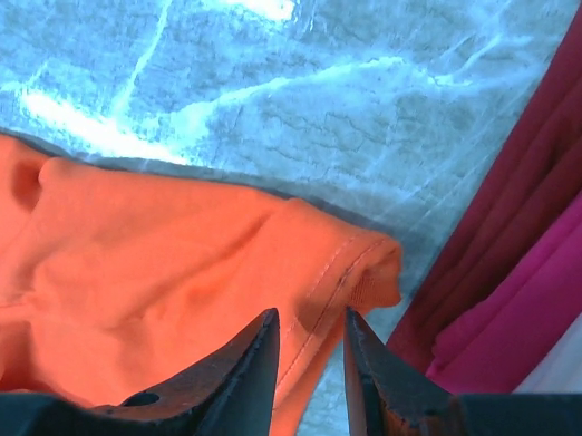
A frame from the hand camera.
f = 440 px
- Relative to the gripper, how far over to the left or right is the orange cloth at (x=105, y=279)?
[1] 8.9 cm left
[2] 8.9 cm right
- 1
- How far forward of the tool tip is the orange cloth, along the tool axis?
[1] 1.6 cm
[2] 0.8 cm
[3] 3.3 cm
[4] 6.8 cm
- 3
